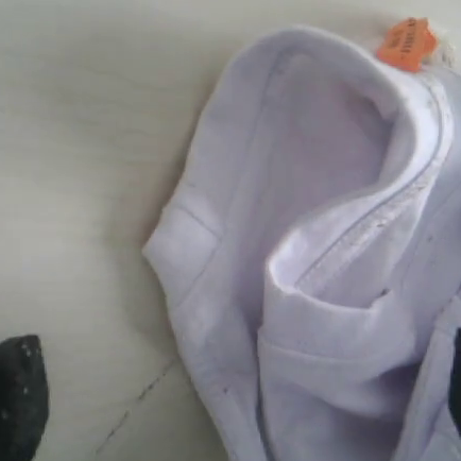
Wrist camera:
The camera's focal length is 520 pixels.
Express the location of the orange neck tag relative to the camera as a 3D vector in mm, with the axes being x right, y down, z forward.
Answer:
(54, -61, 171)
